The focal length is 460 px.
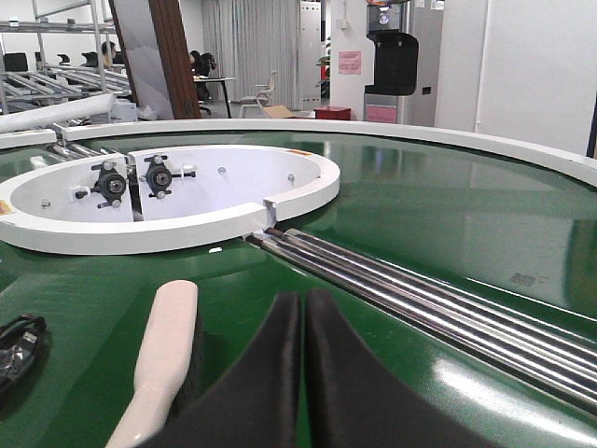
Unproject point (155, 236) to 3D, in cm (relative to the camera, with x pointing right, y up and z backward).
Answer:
(-19.2, -3.5, -61.3)

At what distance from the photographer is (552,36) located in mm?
2954

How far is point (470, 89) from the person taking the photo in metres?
3.385

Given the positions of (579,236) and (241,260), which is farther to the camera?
(579,236)

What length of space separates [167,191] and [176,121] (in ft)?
1.990

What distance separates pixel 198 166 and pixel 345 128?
2.044ft

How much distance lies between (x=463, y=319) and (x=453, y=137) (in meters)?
0.974

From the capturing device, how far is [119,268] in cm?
58.2

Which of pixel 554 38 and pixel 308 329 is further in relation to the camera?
pixel 554 38

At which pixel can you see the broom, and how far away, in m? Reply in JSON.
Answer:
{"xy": [163, 355], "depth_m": 0.324}

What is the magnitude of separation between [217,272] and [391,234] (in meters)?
0.267

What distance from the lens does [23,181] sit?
2.774 ft

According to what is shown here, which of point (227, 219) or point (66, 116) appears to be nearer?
point (227, 219)

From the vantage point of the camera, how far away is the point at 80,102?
1.856 metres

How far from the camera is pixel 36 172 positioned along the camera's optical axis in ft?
2.983

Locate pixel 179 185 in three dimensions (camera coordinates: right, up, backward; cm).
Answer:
(-29.7, 6.1, -114.0)

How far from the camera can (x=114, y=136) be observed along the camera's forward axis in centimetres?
154.0

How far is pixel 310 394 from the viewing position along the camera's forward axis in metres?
0.107
